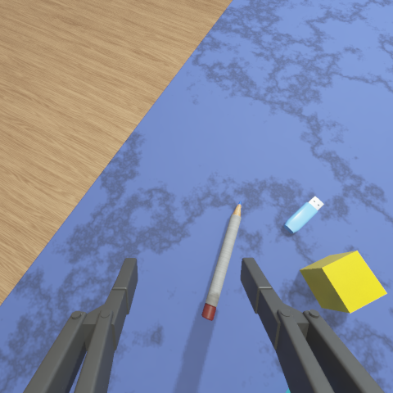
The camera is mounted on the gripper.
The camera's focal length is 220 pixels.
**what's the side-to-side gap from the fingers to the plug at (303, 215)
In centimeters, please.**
right by 12.1cm

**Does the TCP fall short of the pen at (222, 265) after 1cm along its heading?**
yes

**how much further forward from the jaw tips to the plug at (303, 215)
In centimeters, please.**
around 6.1cm

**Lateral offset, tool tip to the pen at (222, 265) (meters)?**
right by 0.033m

